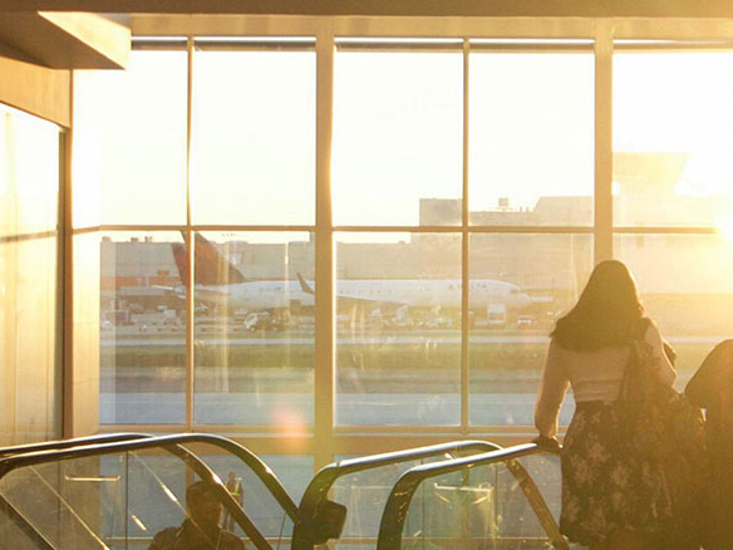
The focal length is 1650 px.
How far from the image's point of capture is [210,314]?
54.4ft

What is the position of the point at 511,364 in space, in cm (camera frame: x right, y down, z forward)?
(142, 88, 1604)

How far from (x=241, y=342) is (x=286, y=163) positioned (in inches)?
72.0

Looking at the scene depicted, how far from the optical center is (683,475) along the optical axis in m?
5.66

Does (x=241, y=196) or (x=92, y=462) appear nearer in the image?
(x=92, y=462)

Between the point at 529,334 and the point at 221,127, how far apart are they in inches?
141

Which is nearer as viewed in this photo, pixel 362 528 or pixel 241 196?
pixel 362 528

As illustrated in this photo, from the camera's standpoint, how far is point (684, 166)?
15.6 metres

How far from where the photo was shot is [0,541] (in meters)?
6.37

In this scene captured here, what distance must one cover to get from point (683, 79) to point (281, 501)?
371 inches

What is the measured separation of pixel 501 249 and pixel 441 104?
1.50 metres

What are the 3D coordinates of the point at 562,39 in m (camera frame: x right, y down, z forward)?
(1.87, -2.24, 15.66)

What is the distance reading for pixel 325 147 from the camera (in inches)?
629

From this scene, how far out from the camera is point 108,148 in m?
16.5

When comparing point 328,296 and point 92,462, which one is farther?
point 328,296

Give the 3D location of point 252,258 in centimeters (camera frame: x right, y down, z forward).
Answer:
(-109, -16, 1638)

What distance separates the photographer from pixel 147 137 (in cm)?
1646

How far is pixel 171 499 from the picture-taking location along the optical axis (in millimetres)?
7130

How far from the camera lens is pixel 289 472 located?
16.3 meters

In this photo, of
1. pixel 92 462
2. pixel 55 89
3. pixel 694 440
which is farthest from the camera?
pixel 55 89

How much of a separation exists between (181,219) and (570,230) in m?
3.83

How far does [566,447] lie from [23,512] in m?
2.21

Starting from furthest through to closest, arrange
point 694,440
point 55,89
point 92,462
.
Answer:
point 55,89
point 92,462
point 694,440
